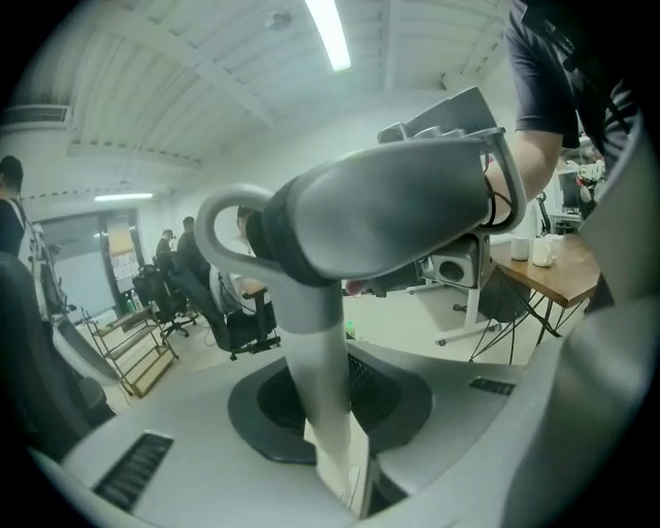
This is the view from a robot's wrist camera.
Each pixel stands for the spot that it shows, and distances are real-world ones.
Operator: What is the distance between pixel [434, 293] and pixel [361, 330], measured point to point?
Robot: 115 centimeters.
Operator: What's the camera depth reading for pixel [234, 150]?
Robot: 219 centimeters.
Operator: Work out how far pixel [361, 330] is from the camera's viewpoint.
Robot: 148 centimeters.
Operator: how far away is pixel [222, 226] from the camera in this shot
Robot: 260 centimeters.
